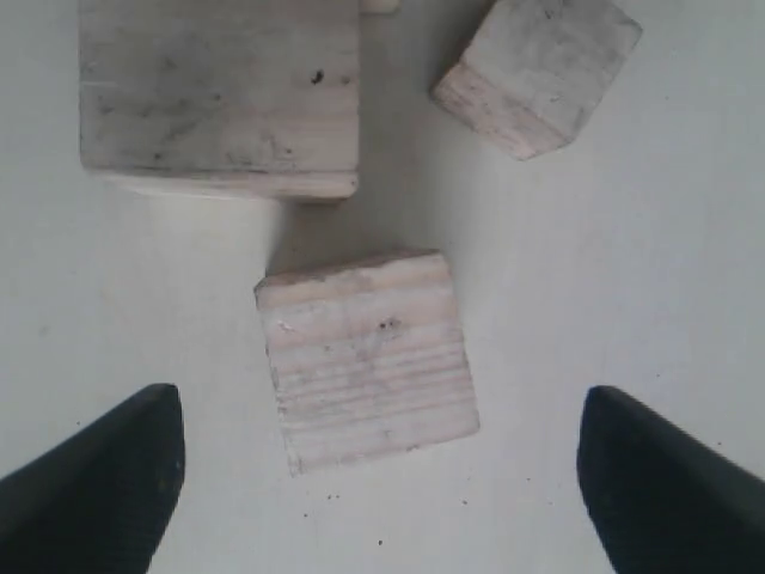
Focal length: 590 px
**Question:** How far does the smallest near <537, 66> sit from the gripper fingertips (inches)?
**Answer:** About 4.2 in straight-line.

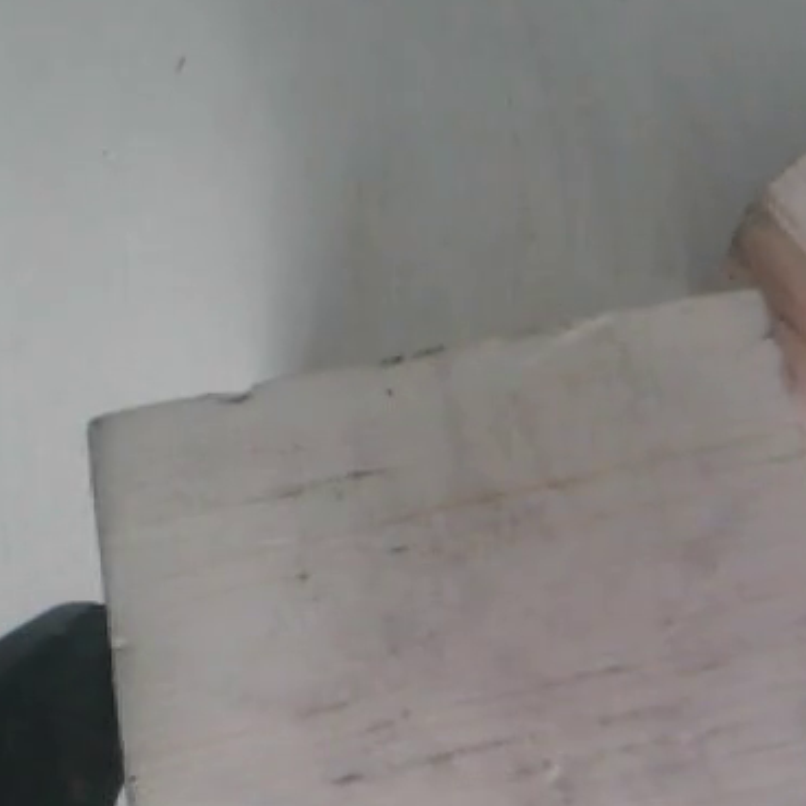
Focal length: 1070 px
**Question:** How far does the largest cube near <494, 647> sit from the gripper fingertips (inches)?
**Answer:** About 0.3 in straight-line.

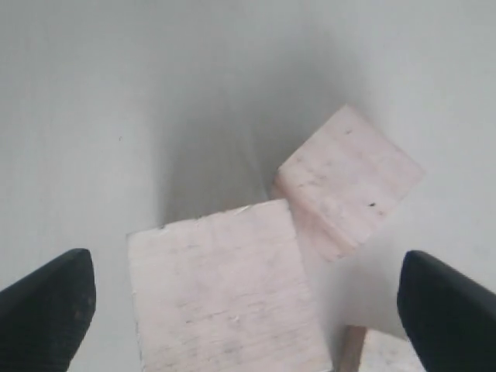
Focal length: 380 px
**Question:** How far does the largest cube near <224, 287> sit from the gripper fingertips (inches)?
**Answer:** About 2.4 in straight-line.

